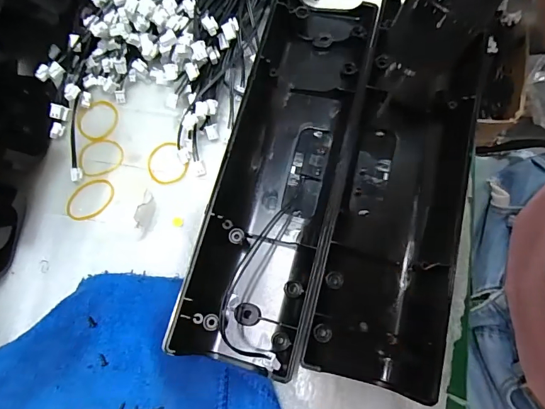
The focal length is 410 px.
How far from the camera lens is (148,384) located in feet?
0.768

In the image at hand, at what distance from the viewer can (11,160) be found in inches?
10.18

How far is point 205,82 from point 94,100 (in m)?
0.086

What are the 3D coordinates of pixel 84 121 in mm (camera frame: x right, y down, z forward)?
(-135, -59, 291)

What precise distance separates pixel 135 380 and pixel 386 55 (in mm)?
256

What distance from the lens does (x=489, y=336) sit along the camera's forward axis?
0.363 m

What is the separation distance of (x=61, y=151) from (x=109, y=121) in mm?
39

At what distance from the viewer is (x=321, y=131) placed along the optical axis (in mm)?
270

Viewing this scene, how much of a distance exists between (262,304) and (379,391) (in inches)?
3.16

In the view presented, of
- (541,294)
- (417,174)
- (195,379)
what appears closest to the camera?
(195,379)

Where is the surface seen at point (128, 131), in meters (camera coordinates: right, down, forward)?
(-0.103, -0.052, 0.290)

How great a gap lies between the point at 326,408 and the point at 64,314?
15.8 centimetres

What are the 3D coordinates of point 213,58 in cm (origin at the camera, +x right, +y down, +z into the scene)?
(-3.9, -9.8, 27.1)

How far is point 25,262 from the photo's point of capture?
0.267 metres

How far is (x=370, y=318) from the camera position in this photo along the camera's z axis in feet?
0.807

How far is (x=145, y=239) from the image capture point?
0.263 meters

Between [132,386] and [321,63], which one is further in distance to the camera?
[321,63]

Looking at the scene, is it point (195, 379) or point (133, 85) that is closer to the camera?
point (195, 379)

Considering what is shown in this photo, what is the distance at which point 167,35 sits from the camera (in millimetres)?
248

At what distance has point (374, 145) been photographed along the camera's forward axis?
0.878 feet

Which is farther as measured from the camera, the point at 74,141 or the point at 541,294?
the point at 541,294

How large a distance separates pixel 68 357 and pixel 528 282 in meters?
0.348

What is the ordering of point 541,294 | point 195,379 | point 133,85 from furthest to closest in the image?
point 541,294, point 133,85, point 195,379
